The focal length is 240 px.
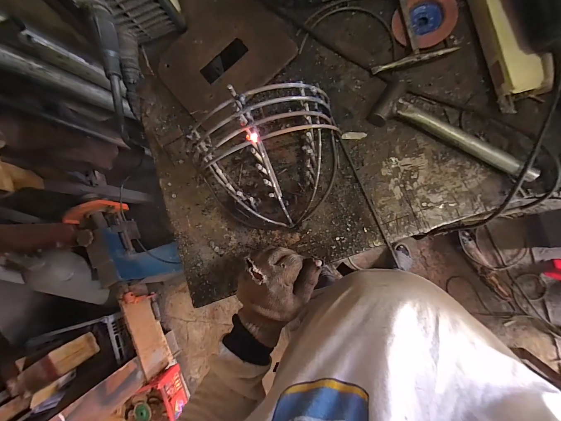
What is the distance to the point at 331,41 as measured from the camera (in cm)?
42.8

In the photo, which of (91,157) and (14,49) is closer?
(14,49)

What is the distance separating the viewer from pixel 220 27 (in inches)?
17.51

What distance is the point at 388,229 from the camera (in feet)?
1.275

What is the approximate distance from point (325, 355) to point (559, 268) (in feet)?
4.952

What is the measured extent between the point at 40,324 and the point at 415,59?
75.83 inches

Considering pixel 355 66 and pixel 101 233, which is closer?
pixel 355 66

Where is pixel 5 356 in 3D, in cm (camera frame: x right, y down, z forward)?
(-132.8, 70.2, 117.2)

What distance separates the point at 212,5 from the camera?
1.488 ft

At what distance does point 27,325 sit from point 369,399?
1.753 metres

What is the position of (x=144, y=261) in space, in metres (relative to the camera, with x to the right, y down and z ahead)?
(-0.618, 0.232, 1.101)

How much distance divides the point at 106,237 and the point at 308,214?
0.941m

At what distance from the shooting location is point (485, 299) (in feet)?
3.686

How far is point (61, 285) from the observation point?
882 mm

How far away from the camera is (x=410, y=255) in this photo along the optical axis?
119.1 centimetres

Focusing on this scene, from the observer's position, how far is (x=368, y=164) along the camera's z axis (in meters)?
0.406

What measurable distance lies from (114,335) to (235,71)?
49.36 inches

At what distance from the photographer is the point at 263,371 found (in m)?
0.315

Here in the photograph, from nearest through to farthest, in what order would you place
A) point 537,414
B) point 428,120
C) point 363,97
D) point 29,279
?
point 537,414 < point 428,120 < point 363,97 < point 29,279

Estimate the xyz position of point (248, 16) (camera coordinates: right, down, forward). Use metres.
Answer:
(-0.057, -0.350, 0.437)

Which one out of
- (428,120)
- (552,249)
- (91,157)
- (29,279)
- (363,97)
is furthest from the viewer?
(552,249)

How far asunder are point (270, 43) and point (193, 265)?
16.17 inches

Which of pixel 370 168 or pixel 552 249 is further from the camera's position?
pixel 552 249
